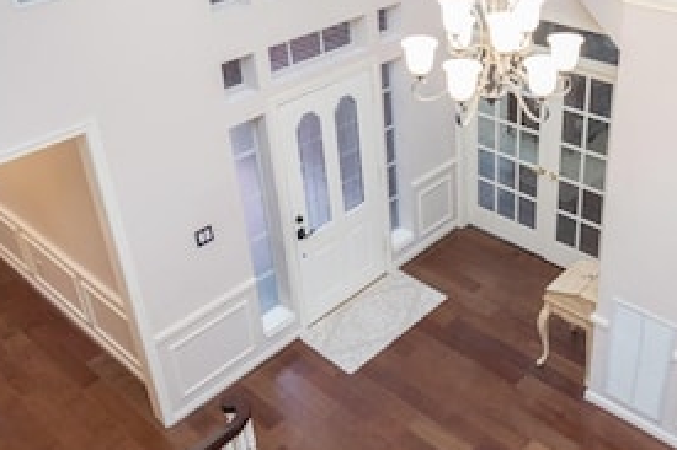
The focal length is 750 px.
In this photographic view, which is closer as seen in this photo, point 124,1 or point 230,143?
point 124,1

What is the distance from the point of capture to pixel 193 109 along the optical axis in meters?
4.56

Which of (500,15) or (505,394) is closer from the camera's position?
(500,15)

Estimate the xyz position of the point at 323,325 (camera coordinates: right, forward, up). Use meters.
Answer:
(-0.07, 6.00, -0.74)

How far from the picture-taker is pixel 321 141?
5478mm

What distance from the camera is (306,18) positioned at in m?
4.86

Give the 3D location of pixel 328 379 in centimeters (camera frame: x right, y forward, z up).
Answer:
(-2, 556, -106)

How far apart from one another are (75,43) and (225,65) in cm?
108

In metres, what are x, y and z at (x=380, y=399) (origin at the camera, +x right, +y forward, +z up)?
(0.33, 5.35, -1.16)

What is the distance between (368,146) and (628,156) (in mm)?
2299

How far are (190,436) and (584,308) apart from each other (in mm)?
2685

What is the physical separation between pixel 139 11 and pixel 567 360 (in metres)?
3.68

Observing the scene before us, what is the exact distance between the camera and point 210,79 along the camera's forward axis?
456 cm

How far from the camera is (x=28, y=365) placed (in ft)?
19.7

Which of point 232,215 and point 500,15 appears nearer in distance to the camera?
point 500,15

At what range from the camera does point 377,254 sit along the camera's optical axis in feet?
20.7

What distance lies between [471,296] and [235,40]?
9.31 feet

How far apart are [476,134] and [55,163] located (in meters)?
3.25

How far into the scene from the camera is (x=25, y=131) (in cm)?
398

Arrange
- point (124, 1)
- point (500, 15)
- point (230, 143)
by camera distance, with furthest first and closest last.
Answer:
1. point (230, 143)
2. point (124, 1)
3. point (500, 15)

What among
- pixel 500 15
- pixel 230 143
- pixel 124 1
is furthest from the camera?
pixel 230 143

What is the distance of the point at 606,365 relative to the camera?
481 cm

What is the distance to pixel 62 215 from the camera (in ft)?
17.9
